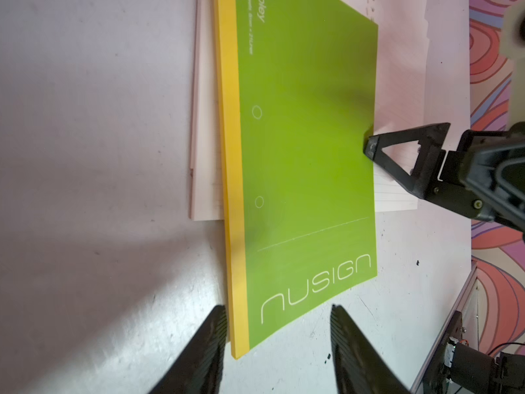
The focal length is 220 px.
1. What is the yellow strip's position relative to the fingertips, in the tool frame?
2.6 centimeters to the left, 6.2 centimeters up and 5.5 centimeters forward to get there.
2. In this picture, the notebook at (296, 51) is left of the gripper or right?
Pretty sure it's right.
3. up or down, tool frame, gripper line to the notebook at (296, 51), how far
Should be 10.1 centimeters up.
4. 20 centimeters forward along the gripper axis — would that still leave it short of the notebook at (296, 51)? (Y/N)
N
